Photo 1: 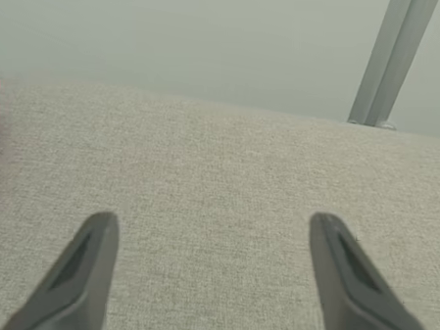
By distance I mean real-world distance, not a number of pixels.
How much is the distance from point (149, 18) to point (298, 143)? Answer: Approximately 0.381 meters
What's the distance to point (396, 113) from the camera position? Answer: Approximately 0.776 meters
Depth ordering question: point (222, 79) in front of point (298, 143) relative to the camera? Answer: Nope
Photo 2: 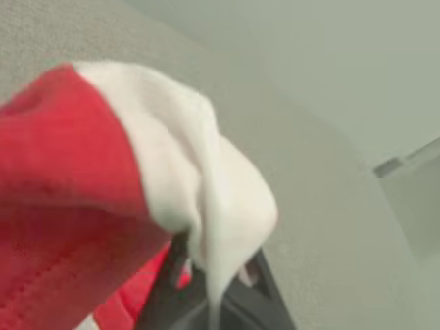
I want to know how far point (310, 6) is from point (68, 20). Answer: Approximately 0.570 meters
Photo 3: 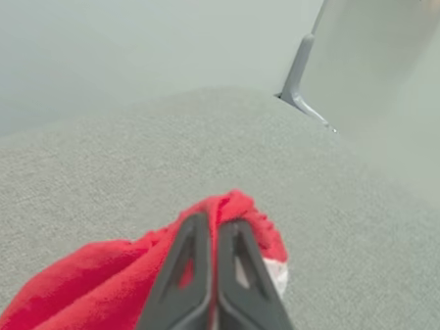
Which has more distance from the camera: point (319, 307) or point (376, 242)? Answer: Point (376, 242)
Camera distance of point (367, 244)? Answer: Approximately 0.401 meters
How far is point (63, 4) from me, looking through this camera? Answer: Approximately 0.673 meters
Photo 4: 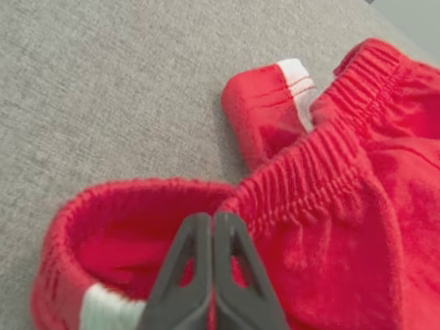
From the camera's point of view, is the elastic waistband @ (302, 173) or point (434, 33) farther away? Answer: Point (434, 33)
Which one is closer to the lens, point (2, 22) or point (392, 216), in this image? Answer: Point (392, 216)
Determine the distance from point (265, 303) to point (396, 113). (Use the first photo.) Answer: Approximately 0.614 meters
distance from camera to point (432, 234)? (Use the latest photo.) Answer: Approximately 0.134 meters
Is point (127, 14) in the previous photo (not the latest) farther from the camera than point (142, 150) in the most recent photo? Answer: Yep
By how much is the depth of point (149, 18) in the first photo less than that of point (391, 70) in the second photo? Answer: 0.307 meters
